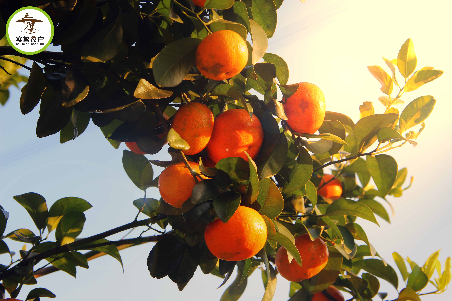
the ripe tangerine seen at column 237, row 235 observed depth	35.8 centimetres
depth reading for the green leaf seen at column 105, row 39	35.6 centimetres
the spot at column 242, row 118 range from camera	38.9 centimetres
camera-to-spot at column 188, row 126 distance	37.4 centimetres
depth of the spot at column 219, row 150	40.1 centimetres
